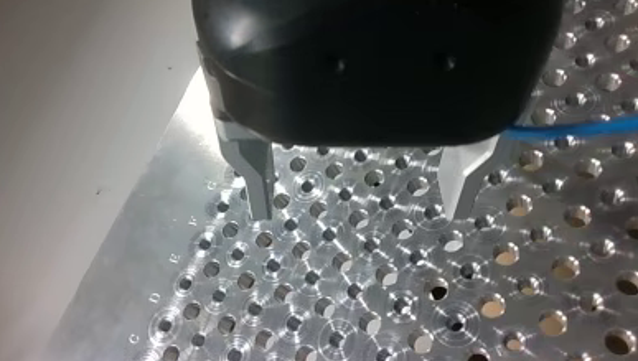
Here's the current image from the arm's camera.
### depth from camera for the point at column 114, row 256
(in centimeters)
25.6 centimeters

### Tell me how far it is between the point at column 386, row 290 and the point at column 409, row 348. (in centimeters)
2.3 centimeters

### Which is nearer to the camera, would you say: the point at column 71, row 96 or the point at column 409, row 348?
the point at column 409, row 348

